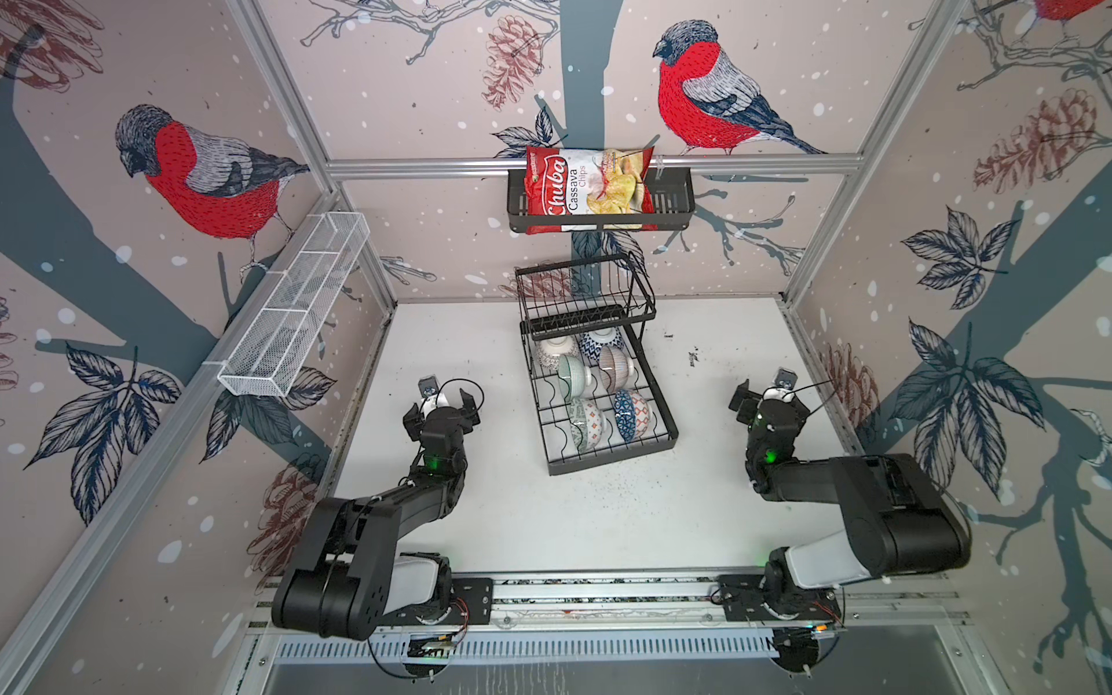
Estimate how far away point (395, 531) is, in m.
0.466
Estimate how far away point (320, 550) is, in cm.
44.1
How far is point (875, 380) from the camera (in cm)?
94.1
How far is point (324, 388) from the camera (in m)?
0.968
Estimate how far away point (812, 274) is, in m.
1.172
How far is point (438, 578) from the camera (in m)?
0.652
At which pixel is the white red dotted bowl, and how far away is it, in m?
(551, 351), 1.035 m
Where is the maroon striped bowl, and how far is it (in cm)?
(615, 369), 95.1 cm
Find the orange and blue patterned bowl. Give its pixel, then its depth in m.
(593, 341), 1.047 m
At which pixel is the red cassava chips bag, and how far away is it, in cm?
(560, 180), 88.8 cm
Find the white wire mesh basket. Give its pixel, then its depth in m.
(262, 359), 0.709 m
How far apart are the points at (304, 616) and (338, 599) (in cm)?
3.6
